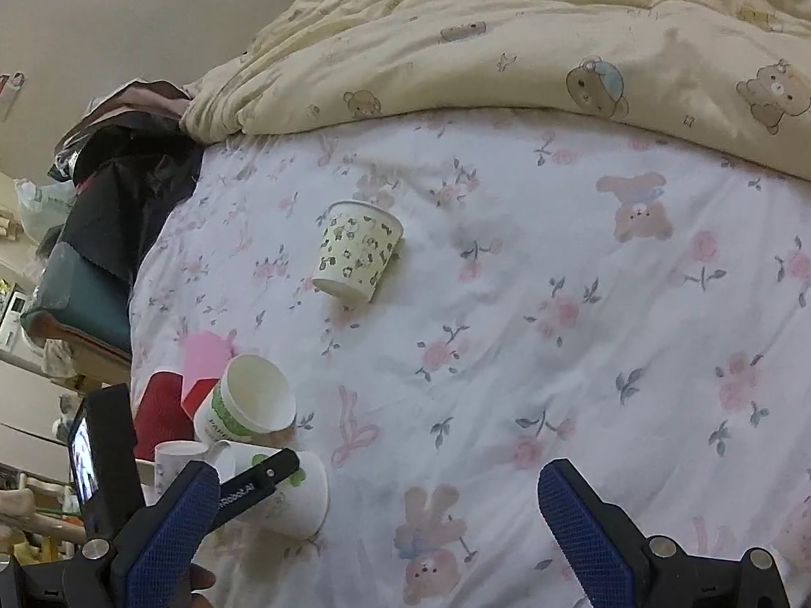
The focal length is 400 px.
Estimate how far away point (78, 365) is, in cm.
81.3
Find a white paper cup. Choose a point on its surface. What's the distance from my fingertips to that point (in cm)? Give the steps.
Where the fingertips would meet: at (381, 462), depth ≈ 12.9 cm
White paper cup: at (360, 240), depth ≈ 31.8 cm
Ahead = object depth - fingertip depth = 31.8 - 12.9 = 18.9 cm
Right of the fingertips ≈ -1.6 cm
Down from the fingertips ≈ -12.7 cm
Total distance = √(ahead² + right² + down²) = √(18.9² + (-1.6)² + (-12.7)²) = 22.8 cm
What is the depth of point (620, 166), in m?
0.236
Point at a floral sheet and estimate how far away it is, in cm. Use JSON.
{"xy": [689, 322], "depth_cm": 18.3}
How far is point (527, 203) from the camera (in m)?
0.279
